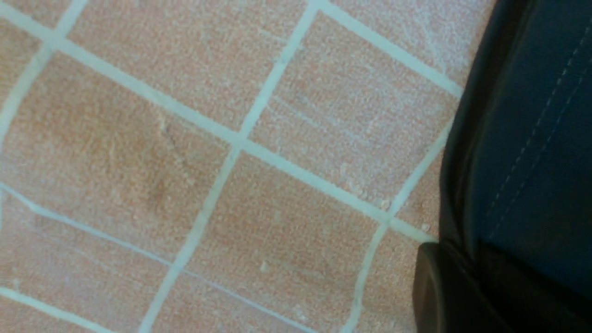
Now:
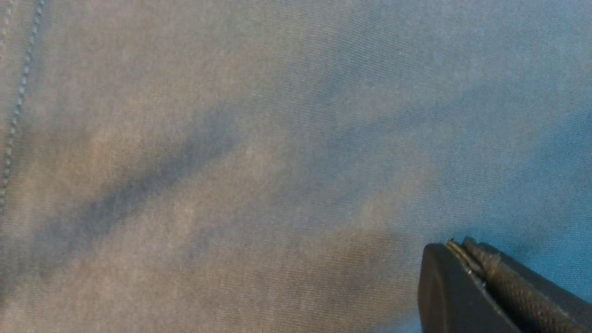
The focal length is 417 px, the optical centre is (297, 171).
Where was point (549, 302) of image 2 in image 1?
on the gripper
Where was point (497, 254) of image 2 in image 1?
on the gripper
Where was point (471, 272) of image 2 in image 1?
on the gripper
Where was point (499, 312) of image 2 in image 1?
on the gripper
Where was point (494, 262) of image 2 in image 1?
on the gripper
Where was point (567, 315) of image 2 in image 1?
on the gripper
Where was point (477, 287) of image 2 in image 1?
on the gripper
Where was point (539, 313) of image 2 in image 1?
on the gripper
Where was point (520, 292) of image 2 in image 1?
on the gripper
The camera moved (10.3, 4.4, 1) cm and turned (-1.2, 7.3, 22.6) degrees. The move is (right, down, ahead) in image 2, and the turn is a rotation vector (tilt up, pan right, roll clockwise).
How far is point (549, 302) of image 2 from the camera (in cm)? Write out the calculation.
In image 1: it moves with the camera, so can't triangulate
Estimated depth: about 8.9 cm
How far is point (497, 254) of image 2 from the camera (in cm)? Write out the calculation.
In image 1: it moves with the camera, so can't triangulate
Estimated depth: about 10.7 cm
